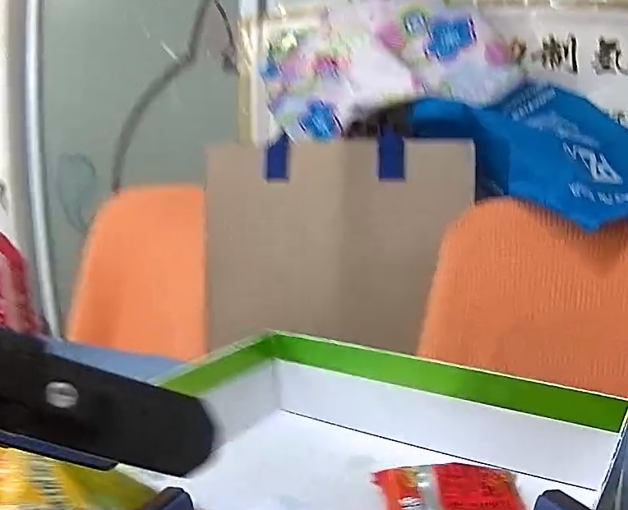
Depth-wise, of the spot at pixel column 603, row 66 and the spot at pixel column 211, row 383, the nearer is the spot at pixel column 211, row 383.
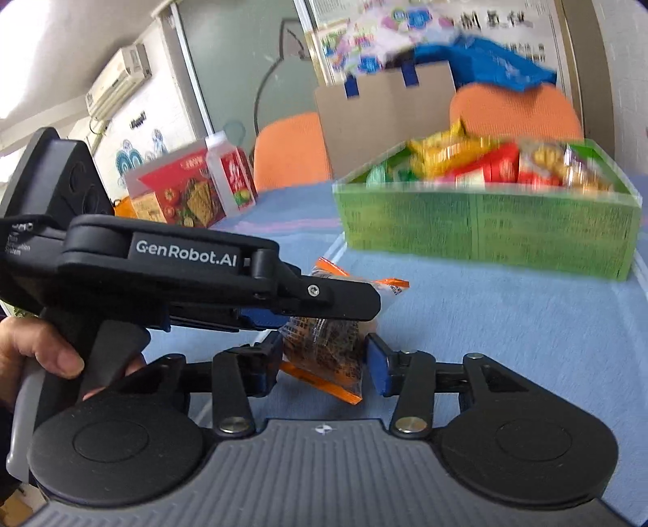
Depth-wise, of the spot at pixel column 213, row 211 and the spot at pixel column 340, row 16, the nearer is the spot at pixel column 213, row 211.
